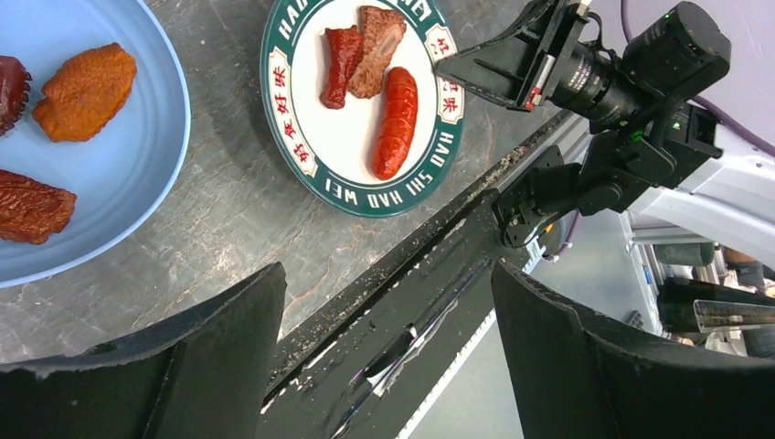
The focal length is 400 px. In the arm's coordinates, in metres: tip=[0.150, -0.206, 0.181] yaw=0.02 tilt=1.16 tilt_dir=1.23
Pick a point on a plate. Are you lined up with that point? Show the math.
Plate: at (323, 136)
Going straight down, the gripper lands at: (234, 274)
Error right in the picture ~ 0.048 m
Error up in the picture ~ 0.103 m
Picture right, in the arm's axes = (cos(yaw), sin(yaw)) = (cos(0.02), sin(0.02)) = (1.000, 0.020)
Picture up, in the arm's axes = (-sin(yaw), cos(yaw)) = (-0.020, 1.000)
Move = error right * picture right + error up * picture up = 0.048 * (1.000, 0.020) + 0.103 * (-0.020, 1.000) = (0.046, 0.104) m
Target = tip + move = (0.150, -0.206) + (0.046, 0.104) = (0.196, -0.102) m
Distance to move = sqrt(0.046**2 + 0.104**2) = 0.114 m
Lined up (within 0.02 m)? 0.114 >= 0.02, so no
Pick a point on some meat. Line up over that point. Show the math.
Meat: at (87, 91)
Going straight down, the gripper lands at: (234, 274)
Error right in the picture ~ -0.095 m
Error up in the picture ~ 0.100 m
Picture right, in the arm's axes = (cos(yaw), sin(yaw)) = (cos(0.02), sin(0.02)) = (1.000, 0.020)
Picture up, in the arm's axes = (-sin(yaw), cos(yaw)) = (-0.020, 1.000)
Move = error right * picture right + error up * picture up = -0.095 * (1.000, 0.020) + 0.100 * (-0.020, 1.000) = (-0.097, 0.098) m
Target = tip + move = (0.150, -0.206) + (-0.097, 0.098) = (0.053, -0.108) m
Distance to move = sqrt((-0.097)**2 + 0.098**2) = 0.138 m
Lined up already (within 0.02 m)? 0.138 >= 0.02, so no
